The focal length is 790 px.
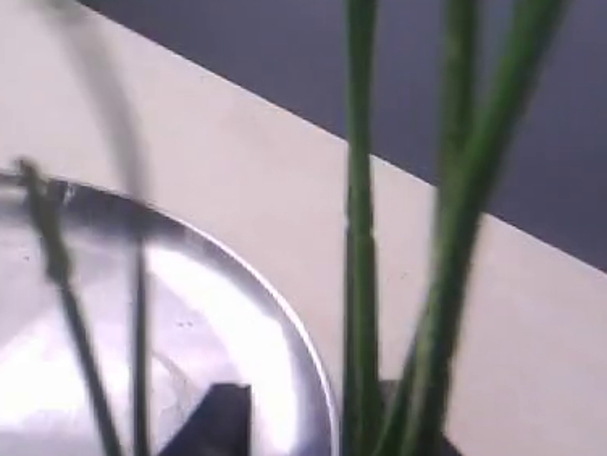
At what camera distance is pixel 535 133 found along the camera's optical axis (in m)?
0.73

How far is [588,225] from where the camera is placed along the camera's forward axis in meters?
0.74

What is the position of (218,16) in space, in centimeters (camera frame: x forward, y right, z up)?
(85.5, -9.1, 22.5)

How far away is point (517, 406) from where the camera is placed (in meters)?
0.32

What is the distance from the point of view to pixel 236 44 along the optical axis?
85.8cm

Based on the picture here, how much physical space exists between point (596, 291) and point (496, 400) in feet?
0.36

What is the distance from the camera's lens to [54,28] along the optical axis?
0.49m

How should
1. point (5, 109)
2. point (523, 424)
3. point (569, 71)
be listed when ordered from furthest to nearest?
point (569, 71) → point (5, 109) → point (523, 424)

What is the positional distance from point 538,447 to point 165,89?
28.4 cm

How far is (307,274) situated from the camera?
358 millimetres

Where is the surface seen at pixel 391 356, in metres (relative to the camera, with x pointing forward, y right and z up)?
(0.328, 0.036, -0.053)

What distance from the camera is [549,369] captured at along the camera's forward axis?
34.1 cm

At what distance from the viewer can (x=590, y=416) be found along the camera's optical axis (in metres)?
0.32

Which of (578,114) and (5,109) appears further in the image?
(578,114)

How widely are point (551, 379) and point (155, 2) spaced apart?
26.99 inches

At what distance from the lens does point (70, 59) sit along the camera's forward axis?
0.47 metres

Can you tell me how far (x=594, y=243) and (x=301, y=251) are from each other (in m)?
0.46

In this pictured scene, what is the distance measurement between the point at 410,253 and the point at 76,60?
228 millimetres

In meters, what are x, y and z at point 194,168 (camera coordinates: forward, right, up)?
(0.405, -0.055, 0.030)

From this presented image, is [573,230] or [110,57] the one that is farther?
[573,230]

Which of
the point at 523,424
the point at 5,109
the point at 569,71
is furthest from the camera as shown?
the point at 569,71

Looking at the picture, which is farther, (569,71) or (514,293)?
(569,71)

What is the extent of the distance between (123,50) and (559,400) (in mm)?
323
